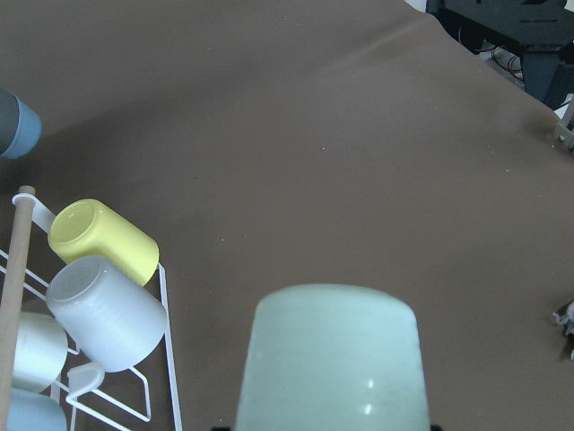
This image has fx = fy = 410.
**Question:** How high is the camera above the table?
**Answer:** around 16.8 inches

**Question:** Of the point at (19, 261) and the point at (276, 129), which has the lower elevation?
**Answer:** the point at (276, 129)

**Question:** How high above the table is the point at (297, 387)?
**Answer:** around 11.2 inches

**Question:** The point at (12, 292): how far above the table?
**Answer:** around 6.7 inches

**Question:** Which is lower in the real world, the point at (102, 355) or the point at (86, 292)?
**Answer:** the point at (102, 355)

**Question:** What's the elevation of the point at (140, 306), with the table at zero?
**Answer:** around 4.6 inches

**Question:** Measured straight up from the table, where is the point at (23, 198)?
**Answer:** around 7.0 inches

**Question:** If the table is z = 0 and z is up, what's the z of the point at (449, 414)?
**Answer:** around 0.0 inches

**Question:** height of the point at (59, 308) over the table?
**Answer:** around 6.2 inches

